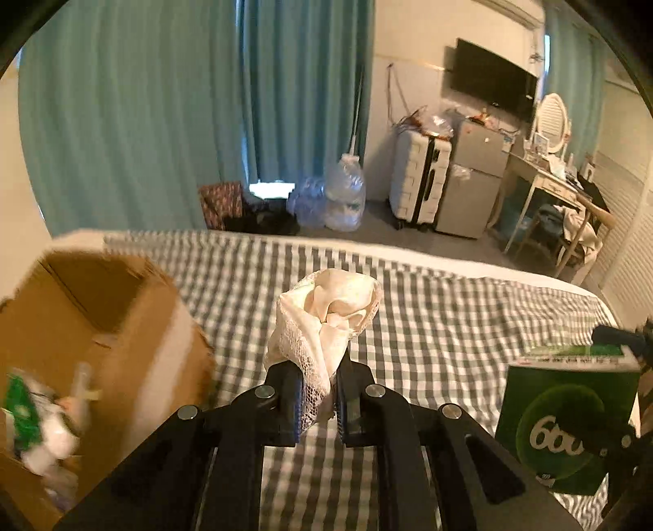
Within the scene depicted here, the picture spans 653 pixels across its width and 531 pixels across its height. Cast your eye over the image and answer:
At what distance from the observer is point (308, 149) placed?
1701 millimetres

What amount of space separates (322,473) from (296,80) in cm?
192.3

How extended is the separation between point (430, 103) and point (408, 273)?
5.396ft

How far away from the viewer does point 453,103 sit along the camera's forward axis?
1212mm

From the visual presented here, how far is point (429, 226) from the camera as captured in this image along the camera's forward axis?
63.48 inches

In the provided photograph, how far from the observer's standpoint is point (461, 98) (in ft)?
3.835

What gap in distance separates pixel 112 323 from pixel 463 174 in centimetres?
171.9

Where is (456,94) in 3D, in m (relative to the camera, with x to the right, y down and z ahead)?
(0.930, -1.234, 1.166)

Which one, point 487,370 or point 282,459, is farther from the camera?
point 487,370

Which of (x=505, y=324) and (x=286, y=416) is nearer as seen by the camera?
(x=286, y=416)

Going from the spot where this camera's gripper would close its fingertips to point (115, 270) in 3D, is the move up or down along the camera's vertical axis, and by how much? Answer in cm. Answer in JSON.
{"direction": "up", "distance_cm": 4.1}

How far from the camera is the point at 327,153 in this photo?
67.30 inches

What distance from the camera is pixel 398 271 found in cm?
36.3

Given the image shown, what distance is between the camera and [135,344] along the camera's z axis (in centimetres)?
13.7

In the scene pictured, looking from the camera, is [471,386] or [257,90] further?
[257,90]

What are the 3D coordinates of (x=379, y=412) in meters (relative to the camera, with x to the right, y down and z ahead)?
(0.019, 0.042, 0.068)

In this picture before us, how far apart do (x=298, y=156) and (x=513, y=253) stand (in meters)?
1.816

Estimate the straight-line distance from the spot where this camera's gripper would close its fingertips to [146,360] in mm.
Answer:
133

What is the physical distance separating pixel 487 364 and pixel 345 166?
4.138 feet

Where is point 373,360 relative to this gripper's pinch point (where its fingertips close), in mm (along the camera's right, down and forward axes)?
(65, 64, 148)

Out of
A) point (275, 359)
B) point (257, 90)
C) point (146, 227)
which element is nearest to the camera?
point (275, 359)

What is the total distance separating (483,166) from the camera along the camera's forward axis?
1226mm

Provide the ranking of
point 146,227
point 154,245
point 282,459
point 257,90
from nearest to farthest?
point 282,459 → point 154,245 → point 146,227 → point 257,90

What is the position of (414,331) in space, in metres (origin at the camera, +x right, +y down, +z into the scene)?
(0.126, 0.072, 0.306)

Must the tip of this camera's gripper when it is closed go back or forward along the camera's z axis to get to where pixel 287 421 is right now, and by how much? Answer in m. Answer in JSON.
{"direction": "back", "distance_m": 0.063}

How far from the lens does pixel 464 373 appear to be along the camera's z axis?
258 mm
